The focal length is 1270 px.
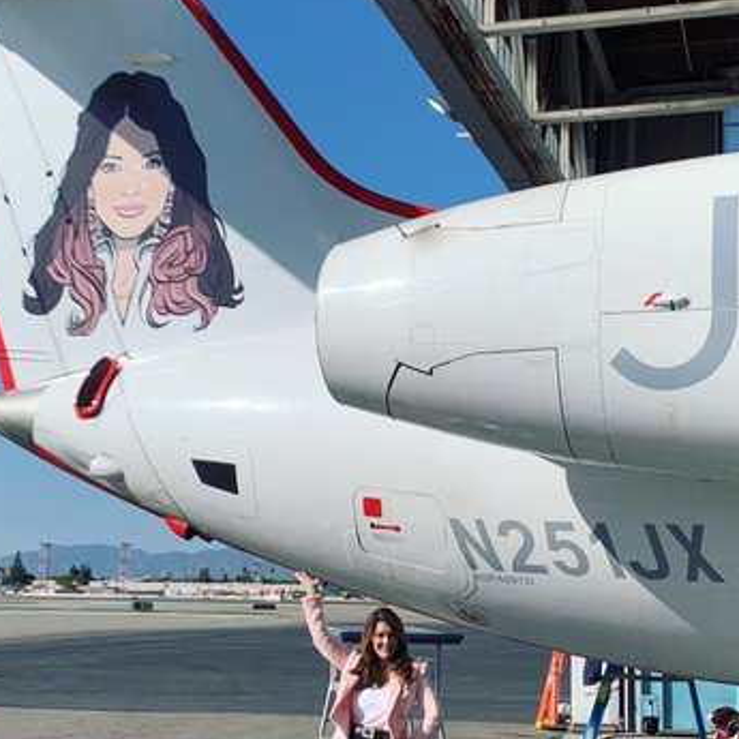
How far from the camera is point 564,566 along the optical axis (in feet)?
18.0

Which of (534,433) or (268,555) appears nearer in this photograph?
(534,433)

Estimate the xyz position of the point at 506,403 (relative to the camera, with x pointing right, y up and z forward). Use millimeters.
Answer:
(505, -127, 4653)

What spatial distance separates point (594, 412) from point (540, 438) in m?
0.28

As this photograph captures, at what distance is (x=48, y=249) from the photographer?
689 centimetres

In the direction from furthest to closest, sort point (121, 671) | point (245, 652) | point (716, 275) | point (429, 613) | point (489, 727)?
point (245, 652), point (121, 671), point (489, 727), point (429, 613), point (716, 275)

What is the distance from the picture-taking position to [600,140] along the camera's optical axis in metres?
16.0

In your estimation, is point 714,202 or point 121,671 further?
point 121,671

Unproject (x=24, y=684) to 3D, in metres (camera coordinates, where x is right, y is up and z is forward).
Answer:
(-5.72, -5.24, 21.25)

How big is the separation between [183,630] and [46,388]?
39.2 m

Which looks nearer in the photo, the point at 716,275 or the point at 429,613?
the point at 716,275

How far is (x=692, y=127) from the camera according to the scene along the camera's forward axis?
609 inches

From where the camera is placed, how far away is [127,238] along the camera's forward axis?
6.79 metres

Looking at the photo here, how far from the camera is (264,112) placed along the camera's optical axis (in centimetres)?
669

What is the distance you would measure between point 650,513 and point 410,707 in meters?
1.30

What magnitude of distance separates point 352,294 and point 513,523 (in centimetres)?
135

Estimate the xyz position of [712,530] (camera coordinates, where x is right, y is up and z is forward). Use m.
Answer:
(1.43, -0.67, 5.24)

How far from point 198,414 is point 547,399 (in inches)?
90.3

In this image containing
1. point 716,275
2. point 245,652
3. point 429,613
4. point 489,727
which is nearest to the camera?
point 716,275

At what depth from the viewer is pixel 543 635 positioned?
19.1ft

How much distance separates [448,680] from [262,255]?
59.7 ft

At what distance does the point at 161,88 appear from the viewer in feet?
22.2

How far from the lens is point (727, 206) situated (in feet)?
14.5
